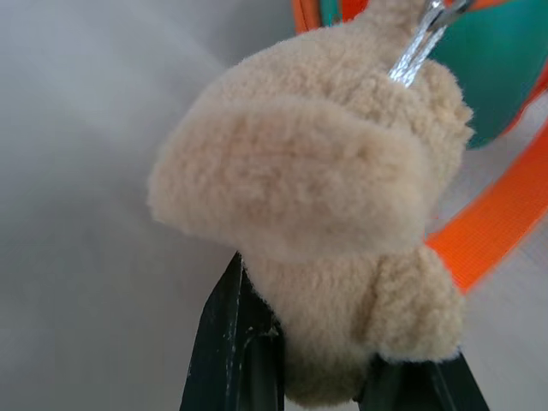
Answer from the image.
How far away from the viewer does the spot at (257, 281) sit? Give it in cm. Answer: Estimated at 6.2 centimeters.
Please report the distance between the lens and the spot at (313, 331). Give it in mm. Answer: Roughly 60 millimeters.
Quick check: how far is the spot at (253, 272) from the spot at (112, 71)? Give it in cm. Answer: 12.9 centimeters
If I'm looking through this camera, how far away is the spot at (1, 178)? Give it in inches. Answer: The spot at (1, 178) sits about 4.3 inches away.
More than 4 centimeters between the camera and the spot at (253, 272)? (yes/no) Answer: yes
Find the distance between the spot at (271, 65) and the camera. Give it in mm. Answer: Approximately 69 millimeters.
